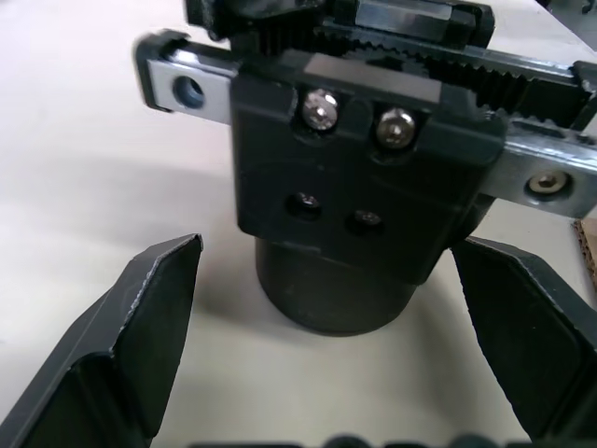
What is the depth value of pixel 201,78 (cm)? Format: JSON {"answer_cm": 6}
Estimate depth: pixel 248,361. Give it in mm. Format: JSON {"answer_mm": 90}
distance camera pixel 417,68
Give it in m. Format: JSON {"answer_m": 0.07}
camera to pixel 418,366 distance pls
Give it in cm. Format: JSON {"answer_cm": 9}
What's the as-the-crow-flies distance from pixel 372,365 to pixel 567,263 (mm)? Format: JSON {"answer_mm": 78}
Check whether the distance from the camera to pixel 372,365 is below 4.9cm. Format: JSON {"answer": false}
